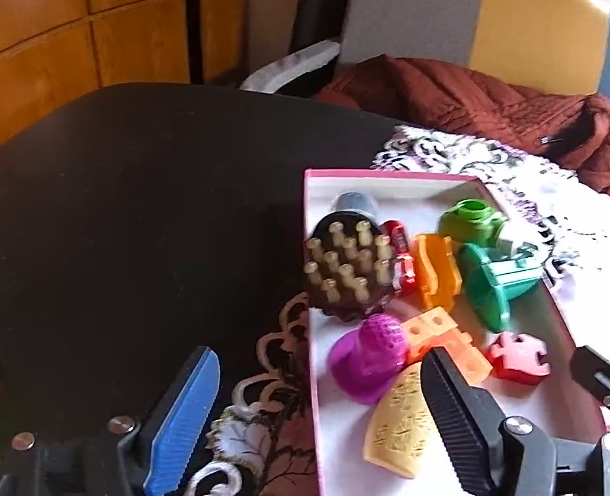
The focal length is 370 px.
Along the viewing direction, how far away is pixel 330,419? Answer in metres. Depth: 0.201 metres.
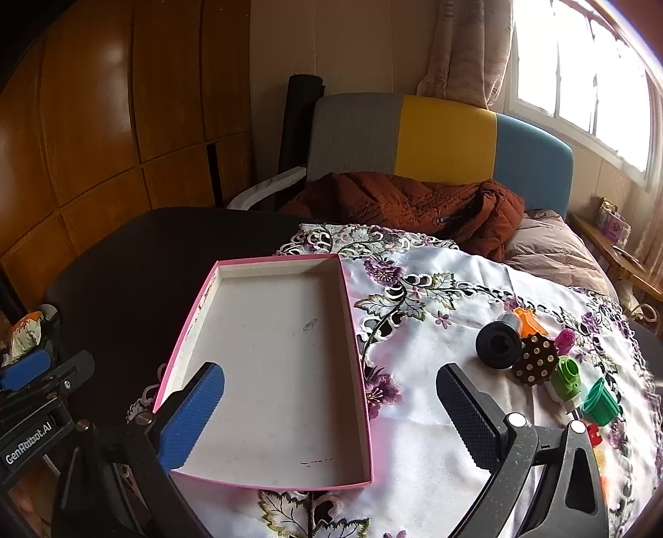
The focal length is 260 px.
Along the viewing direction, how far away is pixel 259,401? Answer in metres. Depth: 0.220 metres.
